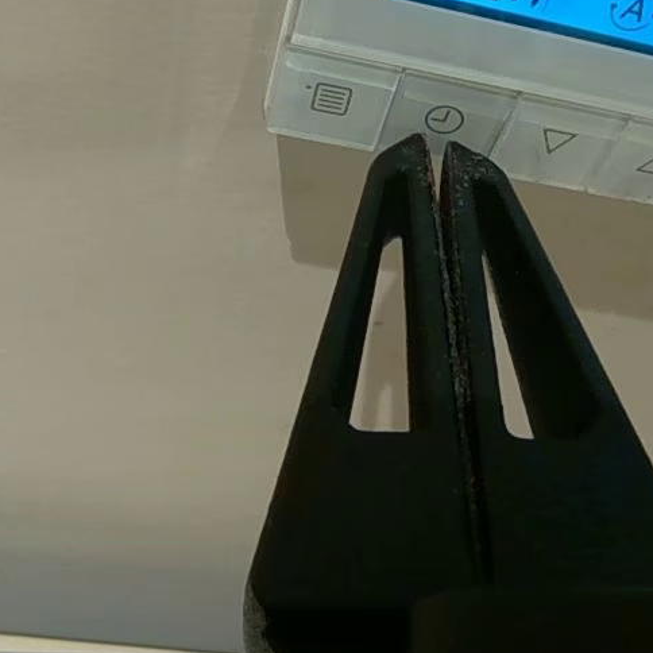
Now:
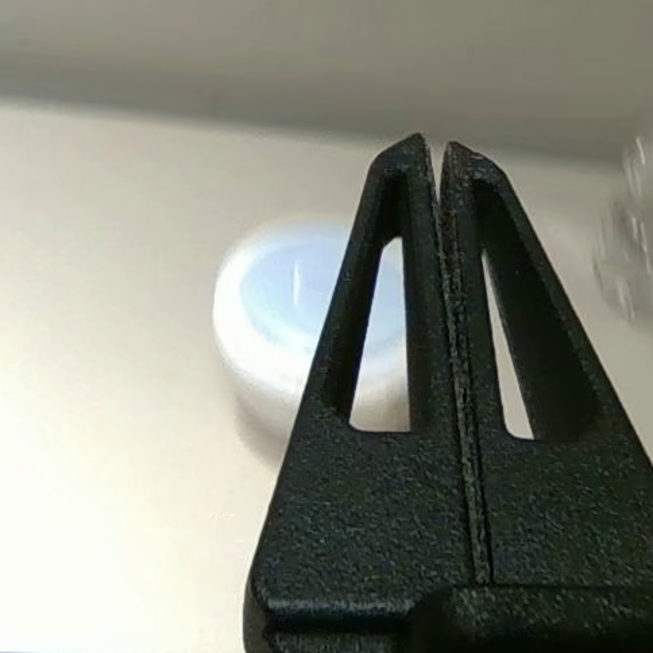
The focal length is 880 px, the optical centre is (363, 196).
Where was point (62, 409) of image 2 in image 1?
out of view
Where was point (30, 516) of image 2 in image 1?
out of view
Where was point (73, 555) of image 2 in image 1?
out of view
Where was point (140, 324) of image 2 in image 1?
out of view
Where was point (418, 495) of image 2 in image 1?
on the gripper
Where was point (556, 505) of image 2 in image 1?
on the gripper
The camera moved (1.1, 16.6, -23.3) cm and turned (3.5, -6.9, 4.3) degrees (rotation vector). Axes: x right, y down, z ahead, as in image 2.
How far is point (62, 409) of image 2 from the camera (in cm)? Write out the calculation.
Same point in image 1: out of view, so can't triangulate
Depth ≈ 32.2 cm
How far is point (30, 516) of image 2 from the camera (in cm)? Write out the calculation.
Same point in image 1: out of view, so can't triangulate
Depth ≈ 29.0 cm
